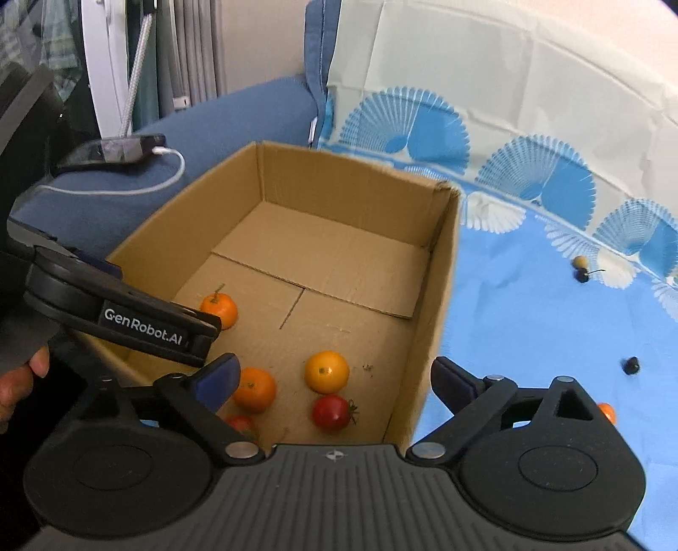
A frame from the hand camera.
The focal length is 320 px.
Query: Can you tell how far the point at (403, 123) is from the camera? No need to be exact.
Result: about 57 centimetres
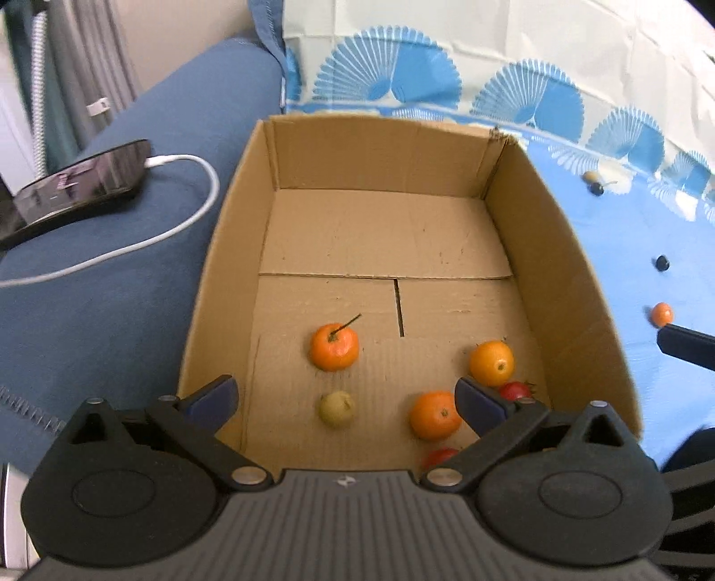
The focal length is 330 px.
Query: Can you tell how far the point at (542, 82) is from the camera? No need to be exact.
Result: about 46 centimetres
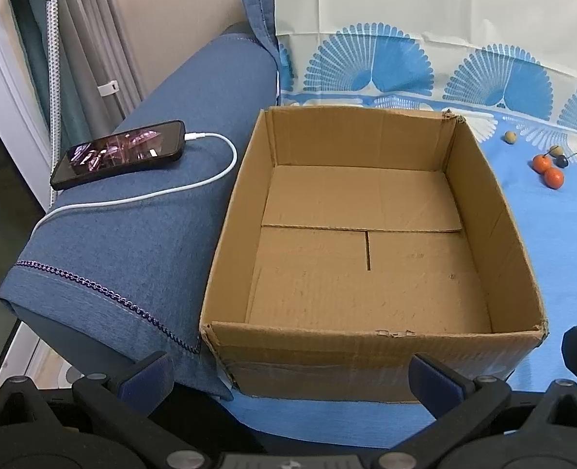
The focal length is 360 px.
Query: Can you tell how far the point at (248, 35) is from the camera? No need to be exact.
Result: about 69 centimetres
